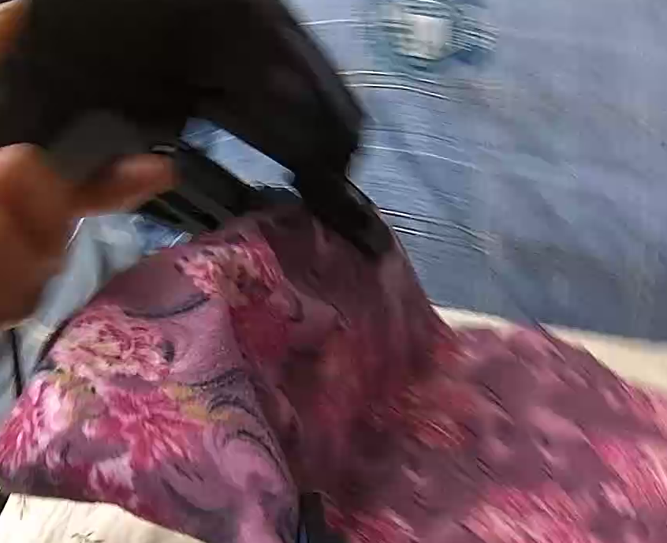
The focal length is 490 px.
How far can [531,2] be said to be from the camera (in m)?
0.42

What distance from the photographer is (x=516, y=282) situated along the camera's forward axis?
1.441 feet

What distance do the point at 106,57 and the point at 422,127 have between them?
427 mm

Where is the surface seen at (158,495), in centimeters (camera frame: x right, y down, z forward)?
(-3.6, 4.5, 8.8)

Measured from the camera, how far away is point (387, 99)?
492mm

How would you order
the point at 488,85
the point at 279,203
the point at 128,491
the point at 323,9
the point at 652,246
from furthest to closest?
1. the point at 323,9
2. the point at 488,85
3. the point at 652,246
4. the point at 279,203
5. the point at 128,491

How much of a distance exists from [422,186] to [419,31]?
0.17 m

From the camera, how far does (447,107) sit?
1.529 feet

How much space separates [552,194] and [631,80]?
15.4 cm

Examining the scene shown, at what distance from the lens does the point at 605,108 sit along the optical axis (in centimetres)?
39.8

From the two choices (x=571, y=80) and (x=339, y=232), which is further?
(x=571, y=80)

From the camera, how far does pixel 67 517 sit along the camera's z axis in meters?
0.22

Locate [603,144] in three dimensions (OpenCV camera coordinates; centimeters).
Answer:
(25.6, -13.2, 40.0)

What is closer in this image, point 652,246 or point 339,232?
point 339,232

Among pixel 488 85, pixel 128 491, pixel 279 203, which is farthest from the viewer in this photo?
pixel 488 85

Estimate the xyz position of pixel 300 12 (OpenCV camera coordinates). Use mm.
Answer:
(-29, -323, 537)

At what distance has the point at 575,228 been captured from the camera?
1.349ft

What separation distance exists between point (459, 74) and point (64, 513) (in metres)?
0.50

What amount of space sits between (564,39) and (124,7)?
1.527 ft

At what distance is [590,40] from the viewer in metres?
0.40

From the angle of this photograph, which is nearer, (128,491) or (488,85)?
(128,491)

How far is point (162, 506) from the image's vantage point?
87mm

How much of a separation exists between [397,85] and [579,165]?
0.20 m
